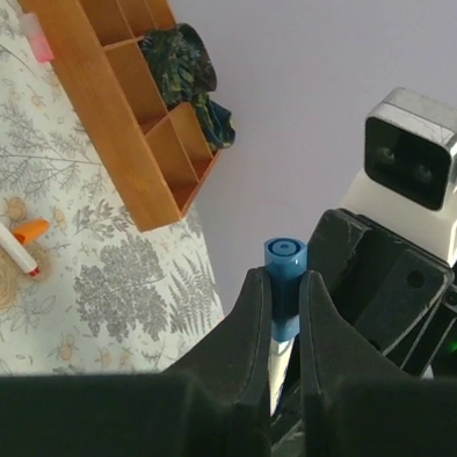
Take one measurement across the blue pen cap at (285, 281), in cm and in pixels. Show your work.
Physical span ≈ 2.8 cm
Opposite edges: (285, 238), (285, 340)
Apparent span = 340 − 238 = 102 px
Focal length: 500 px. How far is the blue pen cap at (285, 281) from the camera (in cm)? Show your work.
Distance = focal length × physical span / apparent span = 500 × 2.8 / 102 = 13.7 cm
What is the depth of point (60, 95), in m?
0.438
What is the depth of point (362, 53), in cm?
72.4
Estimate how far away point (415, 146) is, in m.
0.206
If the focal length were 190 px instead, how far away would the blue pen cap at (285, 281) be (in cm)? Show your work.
Distance = focal length × physical span / apparent span = 190 × 2.8 / 102 = 5.2 cm
